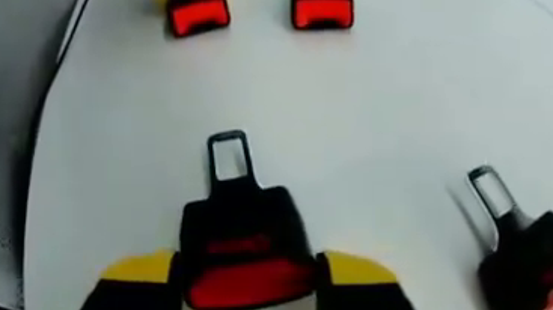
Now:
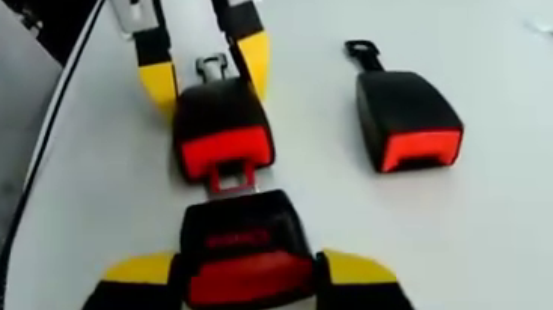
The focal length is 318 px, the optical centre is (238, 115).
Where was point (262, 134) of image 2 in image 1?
[222, 5]
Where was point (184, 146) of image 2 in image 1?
[174, 12]
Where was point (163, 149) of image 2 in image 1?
[157, 26]
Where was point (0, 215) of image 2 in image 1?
[35, 84]
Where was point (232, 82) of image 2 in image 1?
out of view
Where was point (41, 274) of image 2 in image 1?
[69, 100]
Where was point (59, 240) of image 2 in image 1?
[83, 80]
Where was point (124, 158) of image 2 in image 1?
[130, 33]
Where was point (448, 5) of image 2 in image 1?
out of view
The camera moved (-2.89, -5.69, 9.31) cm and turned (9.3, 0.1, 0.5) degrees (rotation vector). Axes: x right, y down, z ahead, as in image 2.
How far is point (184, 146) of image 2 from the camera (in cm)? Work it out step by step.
In image 1: (174, 12)
Lens distortion: too large to triangulate
Depth ~ 14.9 cm
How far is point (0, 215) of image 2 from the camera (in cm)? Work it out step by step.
In image 1: (35, 84)
Lens distortion: too large to triangulate
Depth ~ 17.0 cm
